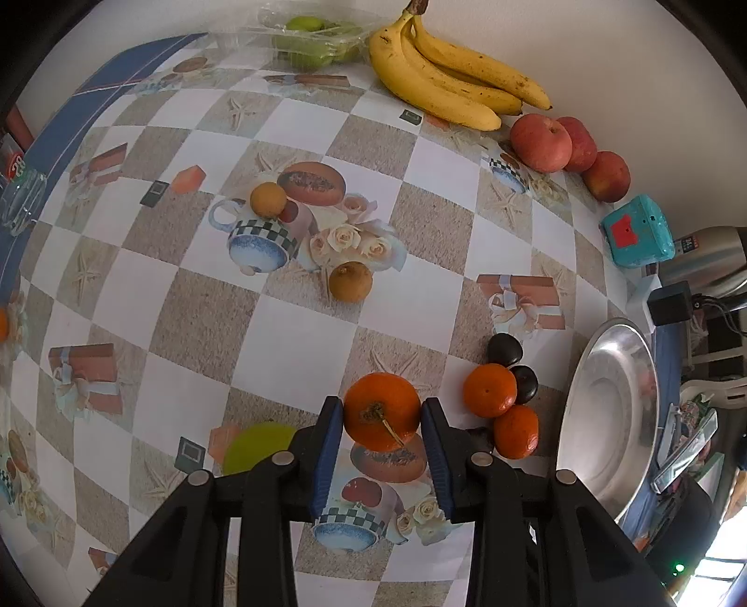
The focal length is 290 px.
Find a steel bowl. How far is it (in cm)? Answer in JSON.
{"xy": [610, 418], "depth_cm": 23.8}
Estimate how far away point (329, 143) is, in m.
0.202
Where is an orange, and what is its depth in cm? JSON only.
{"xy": [489, 391], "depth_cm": 17.2}
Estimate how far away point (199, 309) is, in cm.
16.2
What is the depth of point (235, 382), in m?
0.161
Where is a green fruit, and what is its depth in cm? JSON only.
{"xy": [263, 439], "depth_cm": 13.3}
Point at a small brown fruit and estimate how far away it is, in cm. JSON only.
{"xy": [351, 281], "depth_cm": 16.7}
